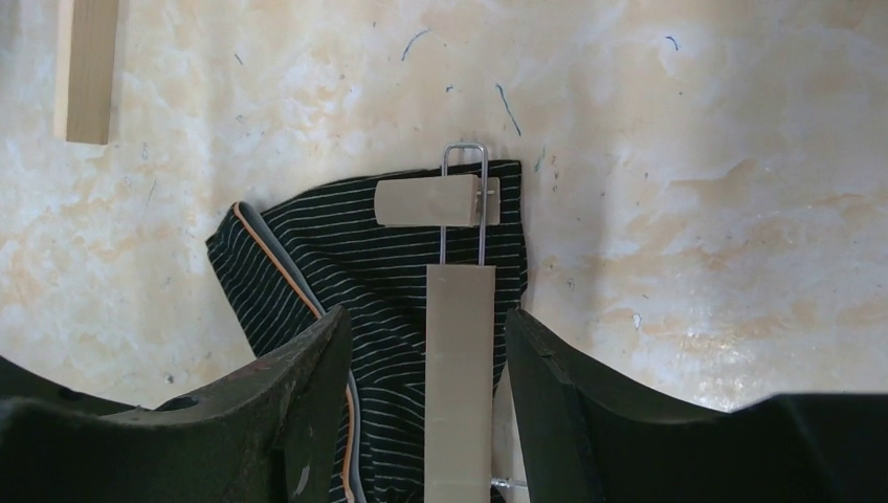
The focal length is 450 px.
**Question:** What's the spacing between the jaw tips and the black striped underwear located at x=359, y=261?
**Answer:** 0.082m

